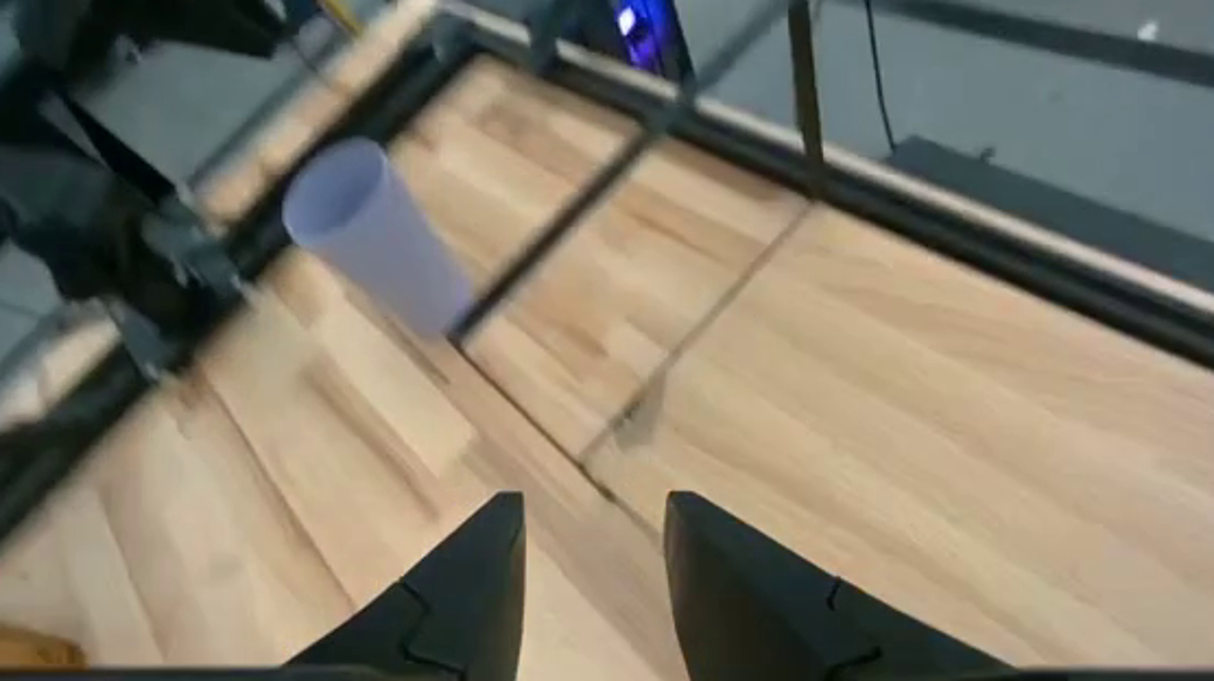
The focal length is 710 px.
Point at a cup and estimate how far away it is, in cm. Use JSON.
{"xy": [409, 284], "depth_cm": 47.8}
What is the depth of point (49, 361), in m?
0.742
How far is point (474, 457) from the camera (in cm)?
46.9
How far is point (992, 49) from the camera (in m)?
1.436
